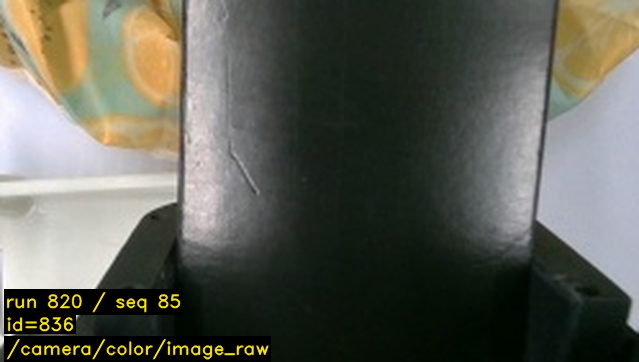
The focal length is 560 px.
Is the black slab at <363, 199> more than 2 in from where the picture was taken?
Yep.
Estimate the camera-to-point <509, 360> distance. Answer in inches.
3.1
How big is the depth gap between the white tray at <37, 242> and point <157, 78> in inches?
3.3
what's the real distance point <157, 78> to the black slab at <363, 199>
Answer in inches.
2.7
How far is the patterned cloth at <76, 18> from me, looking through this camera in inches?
5.3
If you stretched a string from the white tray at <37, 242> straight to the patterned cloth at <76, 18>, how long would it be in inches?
4.3
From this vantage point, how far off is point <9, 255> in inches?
8.3
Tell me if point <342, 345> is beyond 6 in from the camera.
Nope.
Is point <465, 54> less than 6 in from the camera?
Yep.
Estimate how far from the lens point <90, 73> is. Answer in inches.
5.3
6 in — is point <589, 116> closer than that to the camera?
Nope.
